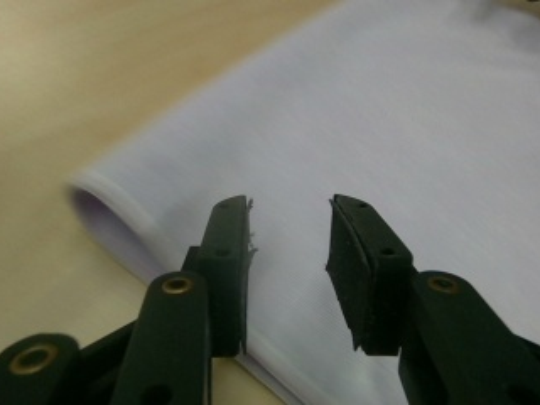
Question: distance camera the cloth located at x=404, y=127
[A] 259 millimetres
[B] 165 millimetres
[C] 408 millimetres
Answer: [A] 259 millimetres

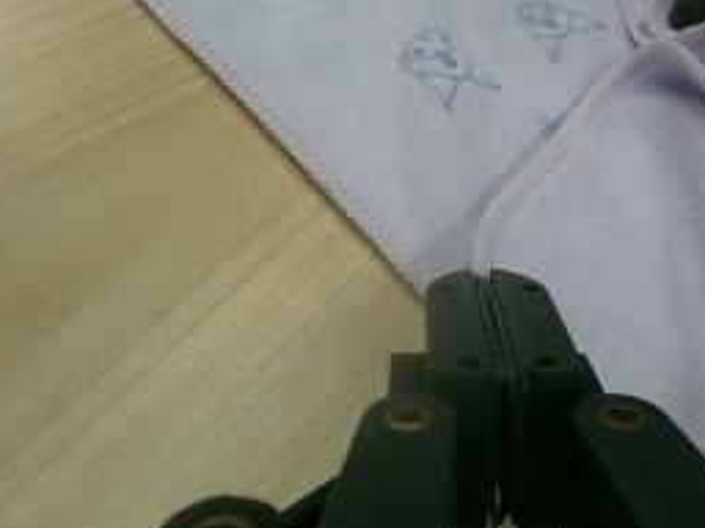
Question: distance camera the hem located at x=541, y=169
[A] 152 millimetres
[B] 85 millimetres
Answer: [A] 152 millimetres

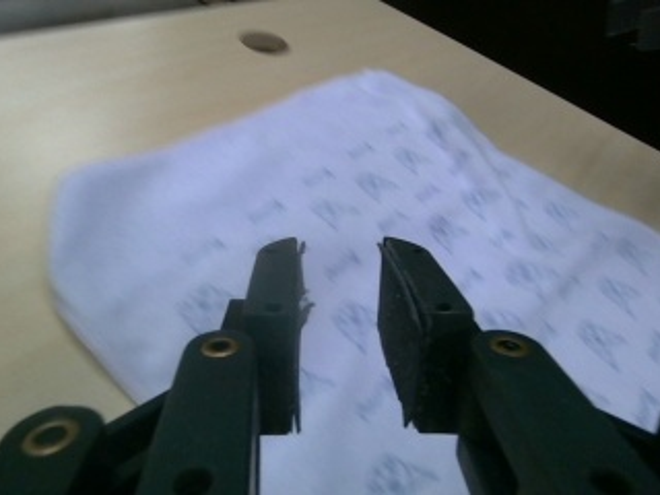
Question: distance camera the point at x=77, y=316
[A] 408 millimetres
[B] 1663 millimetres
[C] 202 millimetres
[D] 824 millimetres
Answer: [C] 202 millimetres

